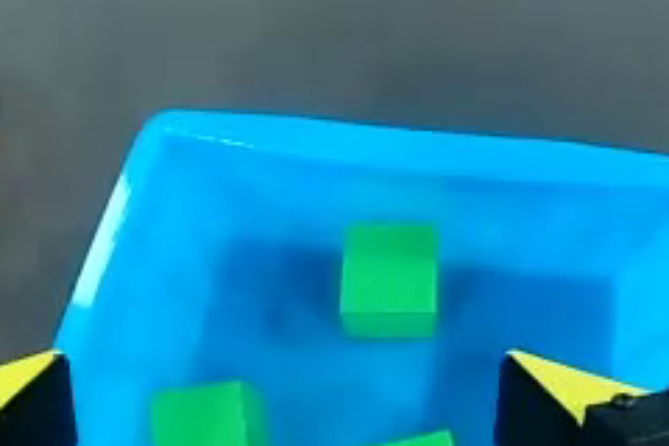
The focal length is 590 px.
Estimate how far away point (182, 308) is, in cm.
19.7
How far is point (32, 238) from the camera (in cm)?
25.0
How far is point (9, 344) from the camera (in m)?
0.223
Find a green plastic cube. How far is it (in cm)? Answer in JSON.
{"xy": [388, 257], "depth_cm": 18.0}
